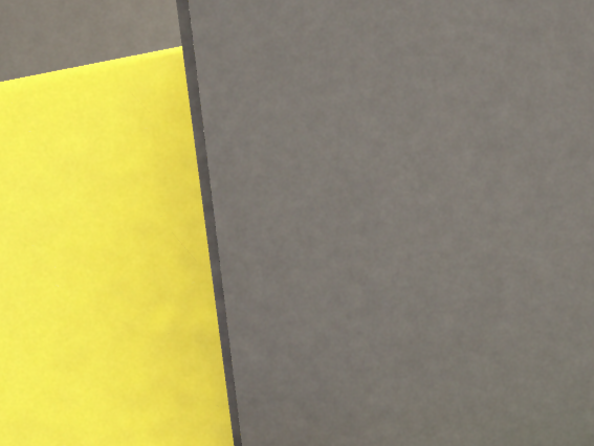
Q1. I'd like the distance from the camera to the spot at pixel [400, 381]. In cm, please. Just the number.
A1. 43.6

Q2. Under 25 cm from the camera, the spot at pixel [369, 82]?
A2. no

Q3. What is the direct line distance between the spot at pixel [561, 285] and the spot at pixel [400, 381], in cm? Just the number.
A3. 7.7

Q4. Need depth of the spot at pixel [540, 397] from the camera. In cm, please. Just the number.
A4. 45.8

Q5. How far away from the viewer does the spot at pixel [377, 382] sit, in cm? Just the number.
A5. 43.4

